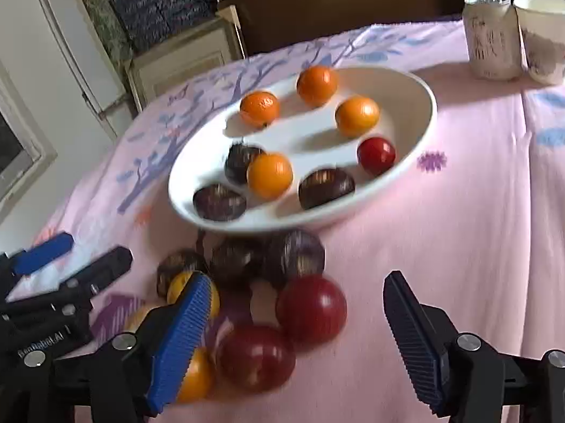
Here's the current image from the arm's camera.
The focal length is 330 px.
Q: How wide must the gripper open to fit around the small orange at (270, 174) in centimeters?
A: 3.5
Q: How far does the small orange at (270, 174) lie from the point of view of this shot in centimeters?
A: 25.1
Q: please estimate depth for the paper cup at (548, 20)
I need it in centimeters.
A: 21.1
